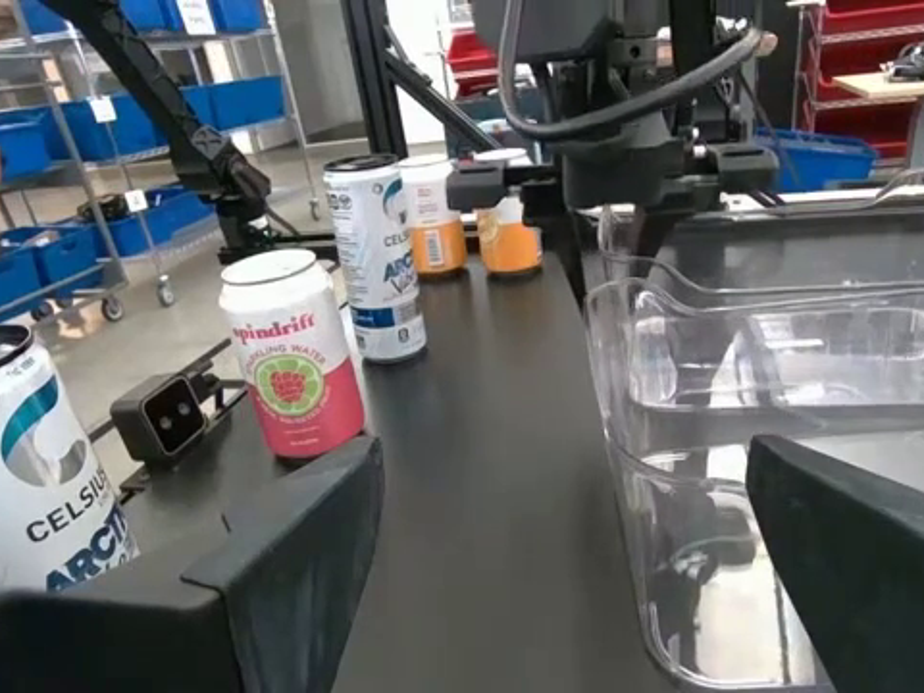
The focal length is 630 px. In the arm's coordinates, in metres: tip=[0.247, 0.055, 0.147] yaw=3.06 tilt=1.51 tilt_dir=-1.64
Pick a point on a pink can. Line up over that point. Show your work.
Pink can: pixel (278, 297)
Spot straight below the gripper: below the image
Error right in the image: about -0.145 m
Error up in the image: about 0.237 m
Image right, in the arm's axes = (cos(yaw), sin(yaw)) = (cos(3.06), sin(3.06)) = (-0.997, 0.082)
Image up, in the arm's axes = (-sin(yaw), cos(yaw)) = (-0.082, -0.997)
Move = error right * image right + error up * image up = -0.145 * (-0.997, 0.082) + 0.237 * (-0.082, -0.997) = (0.125, -0.248) m
New position = tip + move = (0.247, 0.055) + (0.125, -0.248) = (0.372, -0.193) m
Distance to move = sqrt(0.125^2 + (-0.248)^2) = 0.278 m
Lined up already (within 0.02 m)? 0.278 >= 0.02, so no
